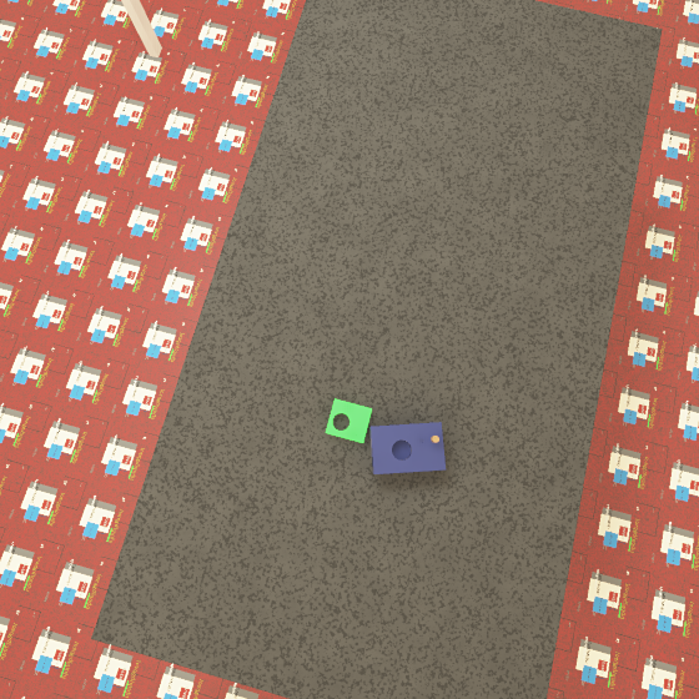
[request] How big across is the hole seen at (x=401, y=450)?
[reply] 4 centimetres
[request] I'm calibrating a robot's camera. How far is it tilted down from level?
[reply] 79°
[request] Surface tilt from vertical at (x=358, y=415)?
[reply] 90°
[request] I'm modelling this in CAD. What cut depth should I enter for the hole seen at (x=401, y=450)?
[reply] 2 centimetres
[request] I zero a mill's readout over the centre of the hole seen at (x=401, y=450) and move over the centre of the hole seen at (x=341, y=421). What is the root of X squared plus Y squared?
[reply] 13 centimetres
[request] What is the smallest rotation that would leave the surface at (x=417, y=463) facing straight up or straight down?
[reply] 0°
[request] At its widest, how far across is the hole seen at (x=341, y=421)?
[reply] 4 centimetres
